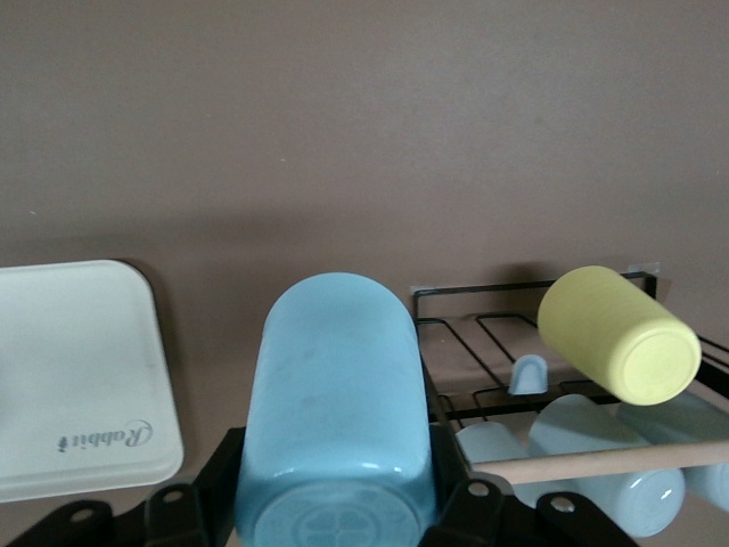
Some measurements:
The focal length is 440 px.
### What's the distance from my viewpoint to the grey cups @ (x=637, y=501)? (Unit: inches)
around 11.5 inches

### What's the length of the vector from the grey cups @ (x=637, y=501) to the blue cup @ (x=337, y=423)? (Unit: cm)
around 27.4 centimeters

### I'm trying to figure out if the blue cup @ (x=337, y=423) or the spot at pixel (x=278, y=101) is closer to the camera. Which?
the blue cup @ (x=337, y=423)

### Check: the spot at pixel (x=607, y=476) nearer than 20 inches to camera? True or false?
true

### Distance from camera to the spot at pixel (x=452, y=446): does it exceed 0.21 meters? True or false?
false

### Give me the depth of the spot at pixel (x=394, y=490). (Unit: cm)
around 11.9 centimeters

